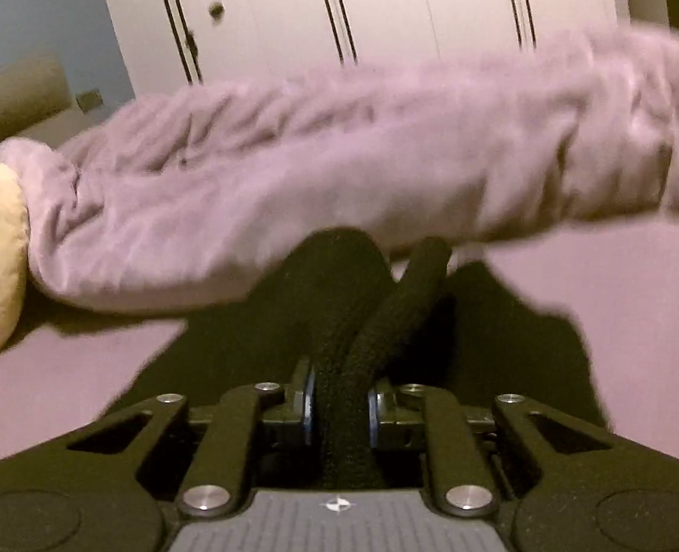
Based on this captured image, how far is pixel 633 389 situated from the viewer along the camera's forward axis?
230mm

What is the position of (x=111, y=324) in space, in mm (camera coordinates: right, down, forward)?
(-280, 61, 501)

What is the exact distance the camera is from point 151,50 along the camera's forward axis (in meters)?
2.097

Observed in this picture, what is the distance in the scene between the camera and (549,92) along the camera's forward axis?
403mm

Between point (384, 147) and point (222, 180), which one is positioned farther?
point (222, 180)

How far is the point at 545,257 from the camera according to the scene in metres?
0.381

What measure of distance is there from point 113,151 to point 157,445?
3.094ft

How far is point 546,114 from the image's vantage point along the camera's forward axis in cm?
39.8

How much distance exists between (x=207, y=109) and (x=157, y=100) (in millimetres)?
219

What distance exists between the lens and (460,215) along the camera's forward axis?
41.5 cm

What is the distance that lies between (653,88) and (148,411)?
531 mm

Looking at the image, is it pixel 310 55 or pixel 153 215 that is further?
pixel 310 55

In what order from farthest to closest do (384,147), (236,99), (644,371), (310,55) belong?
(310,55), (236,99), (384,147), (644,371)

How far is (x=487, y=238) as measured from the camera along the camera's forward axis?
0.432 m

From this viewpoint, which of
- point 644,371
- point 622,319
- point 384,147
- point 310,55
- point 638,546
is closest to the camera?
point 638,546

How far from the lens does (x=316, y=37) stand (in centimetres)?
187.9

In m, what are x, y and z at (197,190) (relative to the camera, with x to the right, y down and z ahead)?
(-0.165, -0.099, 0.500)

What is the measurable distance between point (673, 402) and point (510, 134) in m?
0.293

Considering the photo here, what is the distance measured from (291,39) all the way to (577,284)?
78.07 inches

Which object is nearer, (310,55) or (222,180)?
(222,180)

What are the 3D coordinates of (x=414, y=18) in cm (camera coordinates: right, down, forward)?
(33.0, -112.4, 171.5)

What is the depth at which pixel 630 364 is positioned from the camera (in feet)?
0.808

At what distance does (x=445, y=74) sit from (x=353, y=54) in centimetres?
128.4
